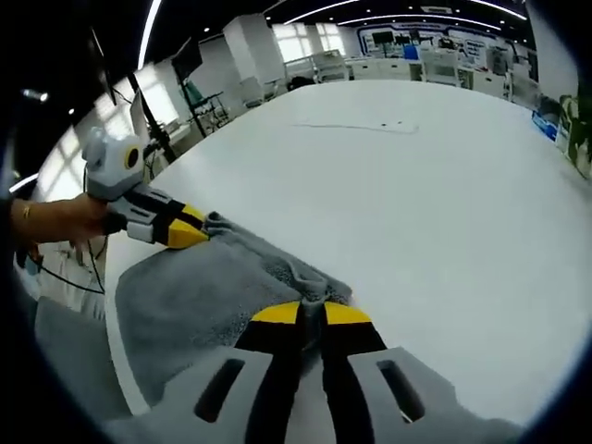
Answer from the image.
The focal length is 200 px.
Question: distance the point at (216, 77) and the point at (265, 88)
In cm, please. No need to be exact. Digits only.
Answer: 170

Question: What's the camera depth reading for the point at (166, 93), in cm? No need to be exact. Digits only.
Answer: 291

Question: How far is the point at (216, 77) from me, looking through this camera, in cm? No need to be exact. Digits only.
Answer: 349

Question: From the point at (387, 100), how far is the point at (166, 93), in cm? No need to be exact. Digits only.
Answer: 482

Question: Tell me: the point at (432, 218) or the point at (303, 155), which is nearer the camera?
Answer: point at (432, 218)

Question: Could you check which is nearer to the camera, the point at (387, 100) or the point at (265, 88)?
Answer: point at (387, 100)

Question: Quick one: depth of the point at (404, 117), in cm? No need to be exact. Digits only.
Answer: 33

